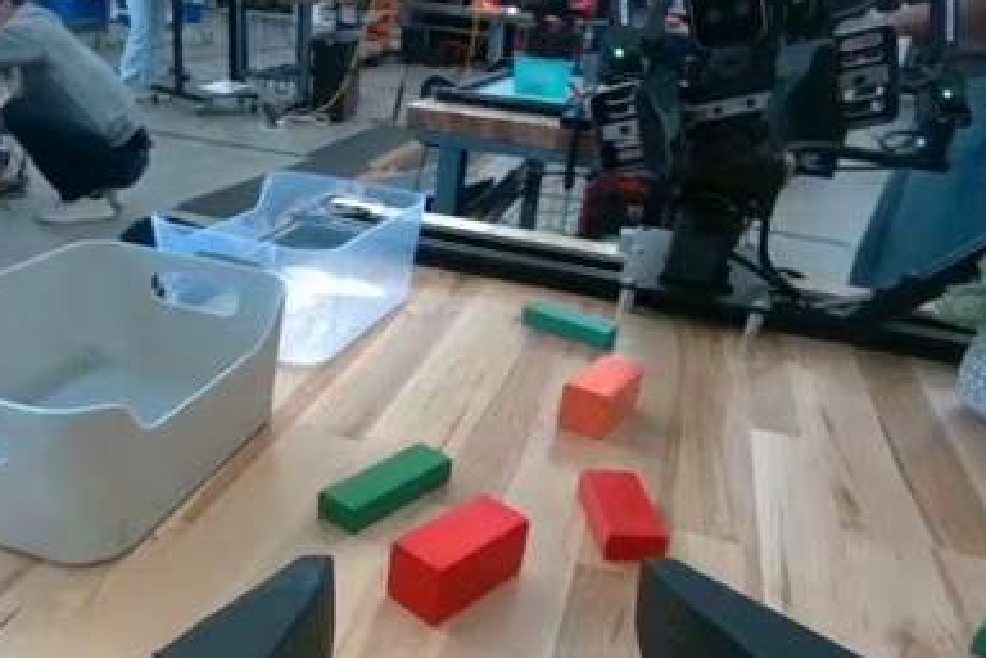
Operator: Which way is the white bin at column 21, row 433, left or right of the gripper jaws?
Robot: To grasp the white bin at column 21, row 433, the jaws have to slide left.
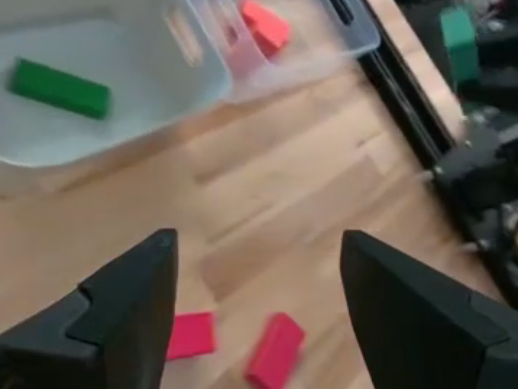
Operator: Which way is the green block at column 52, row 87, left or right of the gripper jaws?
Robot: To grasp the green block at column 52, row 87, the jaws have to slide left.
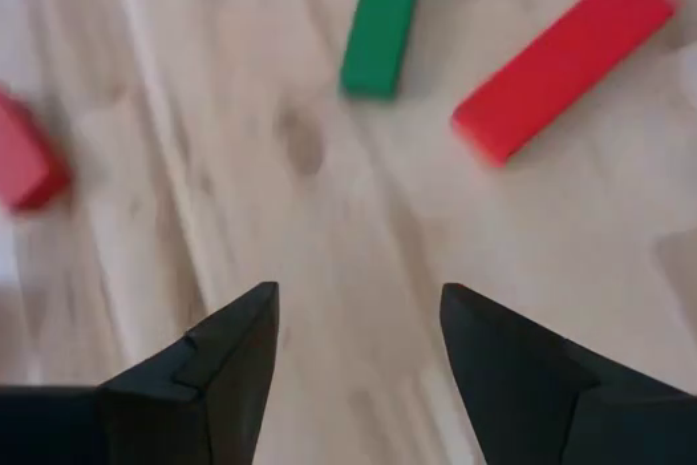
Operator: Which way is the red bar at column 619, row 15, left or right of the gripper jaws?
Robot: To grasp the red bar at column 619, row 15, the jaws have to slide right.
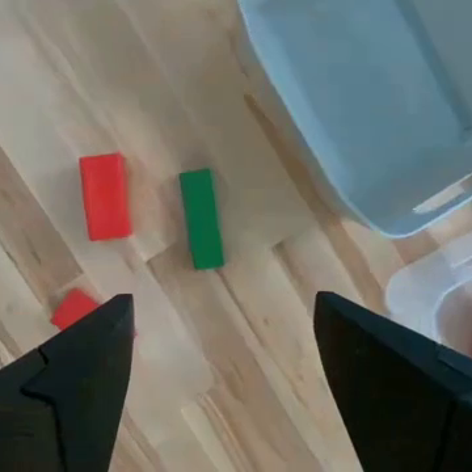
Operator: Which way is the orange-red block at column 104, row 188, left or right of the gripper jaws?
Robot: To grasp the orange-red block at column 104, row 188, the jaws have to slide left.
